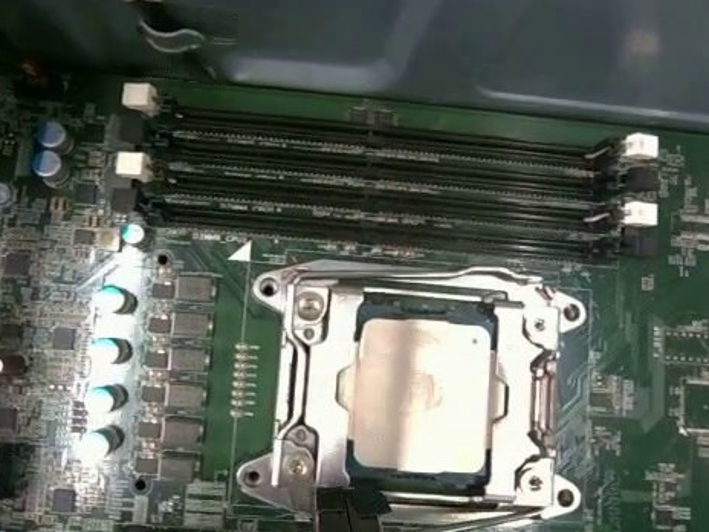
Query: From the camera, how far is the spot at pixel <304, 176> in m?
Result: Roughly 0.187 m.
Query: Would you say the spot at pixel <521, 147> lies more than 0.37 m from where the camera is? Reply YES or NO.
Result: NO
Query: i need the depth for the spot at pixel <231, 515>
In m, please.
Result: 0.171 m.
